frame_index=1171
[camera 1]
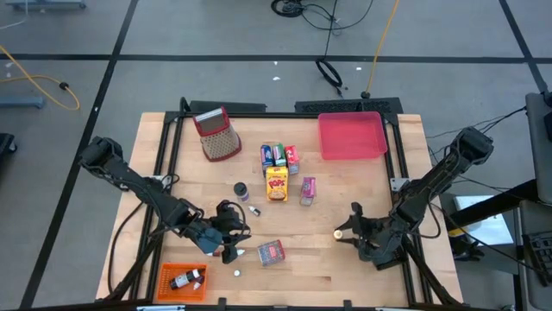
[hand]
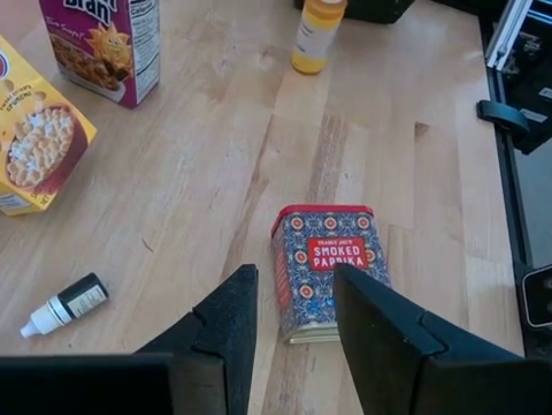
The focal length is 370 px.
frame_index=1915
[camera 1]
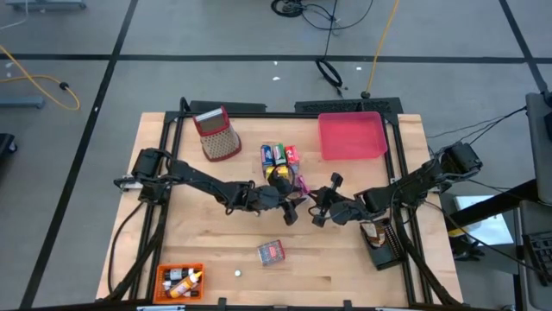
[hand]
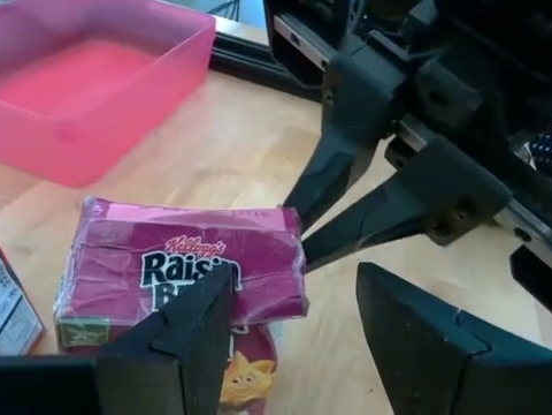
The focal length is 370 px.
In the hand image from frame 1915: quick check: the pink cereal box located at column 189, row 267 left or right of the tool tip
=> Left.
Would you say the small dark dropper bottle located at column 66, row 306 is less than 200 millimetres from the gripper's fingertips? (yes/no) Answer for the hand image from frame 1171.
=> Yes.
